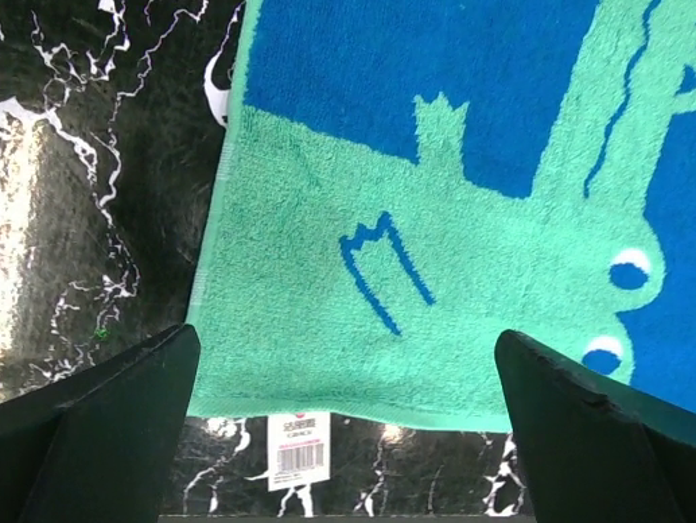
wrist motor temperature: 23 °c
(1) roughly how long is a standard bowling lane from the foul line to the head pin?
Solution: it's 60 feet, or about 18.3 meters.
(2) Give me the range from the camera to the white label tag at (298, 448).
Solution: I'd estimate 24.5 cm.
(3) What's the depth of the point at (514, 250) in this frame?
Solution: The depth is 26.5 cm.
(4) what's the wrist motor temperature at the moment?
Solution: the wrist motor is at 23 °c.
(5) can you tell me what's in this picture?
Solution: a green and blue terry towel with a cartoon animal design lies on a shiny black marbled surface, with a white barcode tag at its edge and two dark gripper fingers in front.
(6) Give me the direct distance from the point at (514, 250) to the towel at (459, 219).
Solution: They're about 3.7 cm apart.
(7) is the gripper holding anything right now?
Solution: nothing between the fingers
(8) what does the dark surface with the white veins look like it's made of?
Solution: it looks like polished black marble, or something made to look like it.
